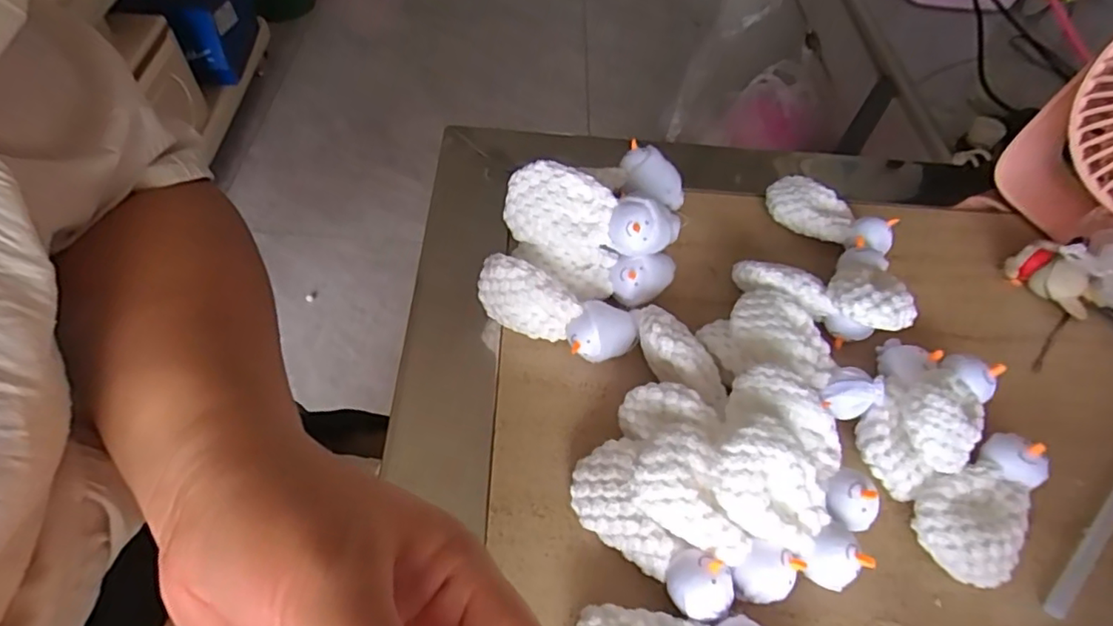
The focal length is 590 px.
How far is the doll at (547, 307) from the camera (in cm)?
30.0
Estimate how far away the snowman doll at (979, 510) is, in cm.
26.9
